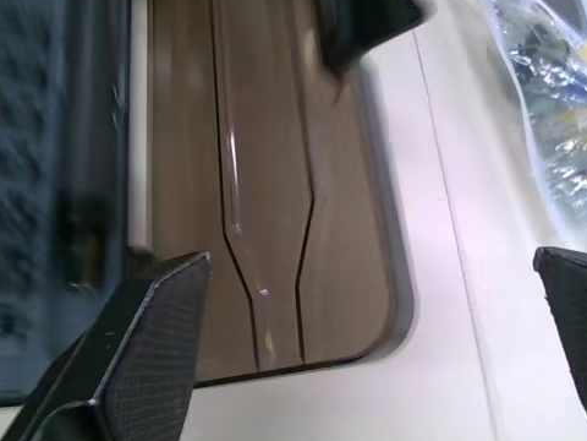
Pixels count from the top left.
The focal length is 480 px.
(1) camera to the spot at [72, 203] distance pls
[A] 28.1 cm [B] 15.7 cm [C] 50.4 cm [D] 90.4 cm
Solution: B
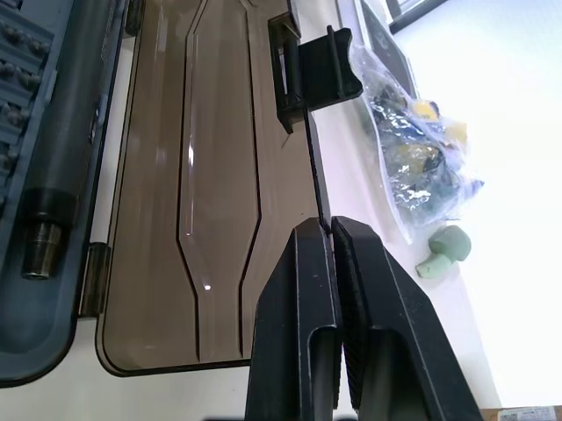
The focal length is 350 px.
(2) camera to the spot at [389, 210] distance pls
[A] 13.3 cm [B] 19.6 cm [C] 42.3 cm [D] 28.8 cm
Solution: C
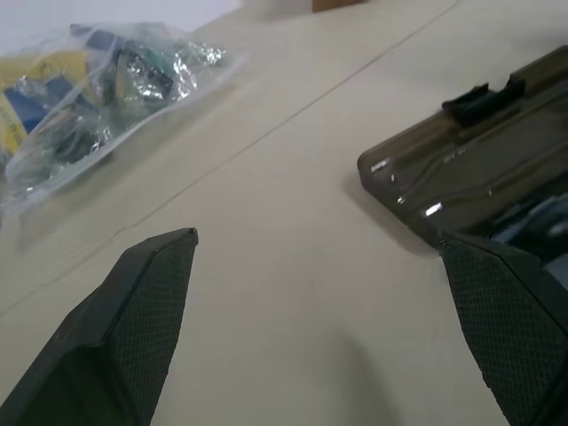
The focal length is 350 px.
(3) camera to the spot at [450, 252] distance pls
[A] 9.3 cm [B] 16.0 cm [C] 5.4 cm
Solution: A
